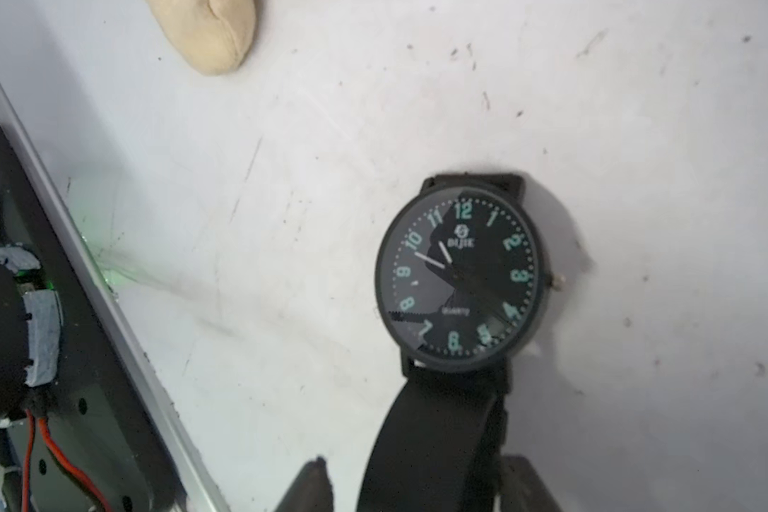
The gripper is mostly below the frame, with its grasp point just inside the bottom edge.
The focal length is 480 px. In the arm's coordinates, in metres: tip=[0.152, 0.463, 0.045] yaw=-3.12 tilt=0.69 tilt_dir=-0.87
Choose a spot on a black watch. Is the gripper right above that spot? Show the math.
Black watch: at (461, 277)
Spot straight below the gripper: (413, 484)
Gap right in the image ≈ 0.005 m
Gap up in the image ≈ 0.038 m
Image right, in the arm's axes = (cos(yaw), sin(yaw)) = (cos(-3.12), sin(-3.12)) = (-1.000, -0.022)
Image up, in the arm's axes = (-sin(yaw), cos(yaw)) = (0.022, -1.000)
Move = gap right · image right + gap up · image up = 0.005 · (-1.000, -0.022) + 0.038 · (0.022, -1.000) = (-0.004, -0.038) m
Target = tip + move = (0.152, 0.463) + (-0.004, -0.038) = (0.148, 0.425) m
Distance to move = √((-0.004)² + (-0.038)²) = 0.038 m
Lined up (within 0.02 m)? 0.038 ≥ 0.02, so no
